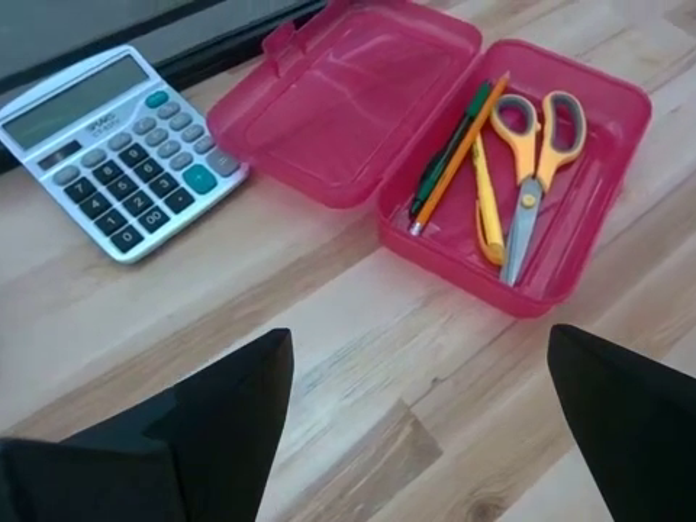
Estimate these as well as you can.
**Question:** To widen the gripper's gap from the yellow-handled scissors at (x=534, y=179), is a move to the left or to the right needed?
**Answer:** left

**Question:** Which way should the gripper move sideways to line up with the red case at (x=340, y=116), left or right?
**Answer:** left

**Question:** If you had to move the grey calculator by hand to line it up with the gripper, which sideways direction in the image would you move it?
**Answer:** right

**Question:** Would going 0.1 m forward leave the gripper's fingertips short of the yellow-handled scissors? Yes or no?
**Answer:** yes

